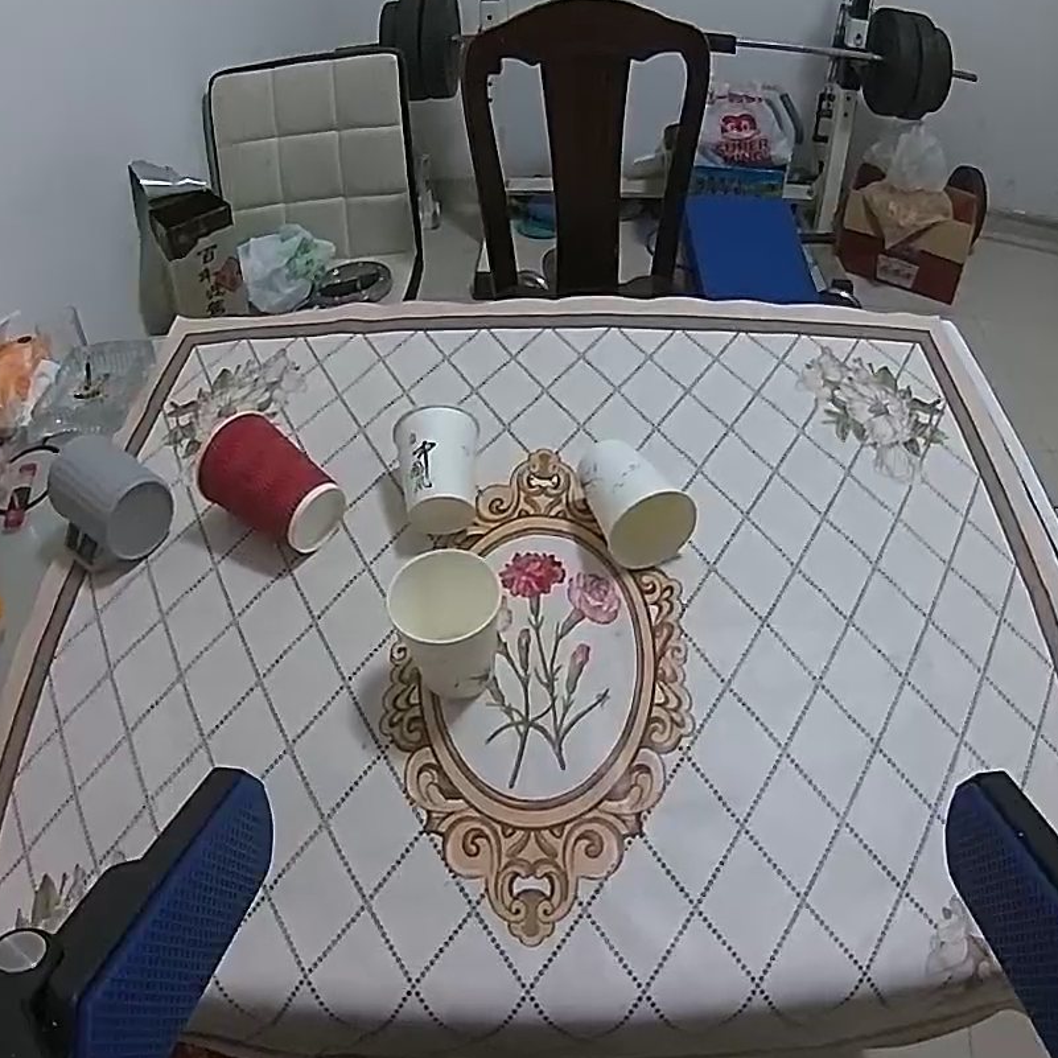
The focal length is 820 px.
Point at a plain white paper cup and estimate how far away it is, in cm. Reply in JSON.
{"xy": [646, 519], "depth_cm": 60.3}
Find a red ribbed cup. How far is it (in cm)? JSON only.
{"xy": [250, 472], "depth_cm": 59.9}
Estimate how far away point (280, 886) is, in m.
0.460
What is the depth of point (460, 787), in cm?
51.4
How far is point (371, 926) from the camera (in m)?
0.448
